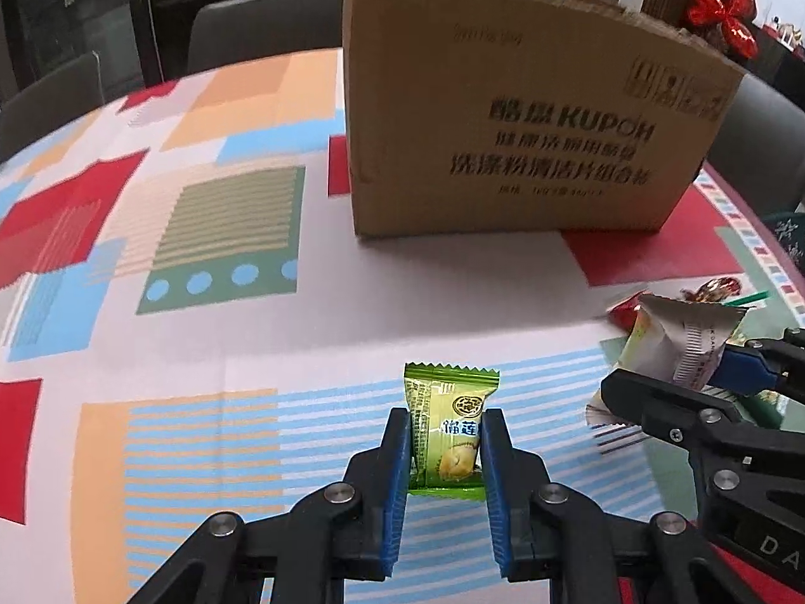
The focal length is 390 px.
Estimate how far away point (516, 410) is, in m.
0.178
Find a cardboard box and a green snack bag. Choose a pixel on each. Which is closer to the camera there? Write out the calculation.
Cardboard box: pixel (504, 104), depth ≈ 16.7 cm
Green snack bag: pixel (444, 396), depth ≈ 12.4 cm
Compare the depths: 12.4 < 16.7
Answer: green snack bag
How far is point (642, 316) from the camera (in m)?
0.120
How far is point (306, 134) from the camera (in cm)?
30.8
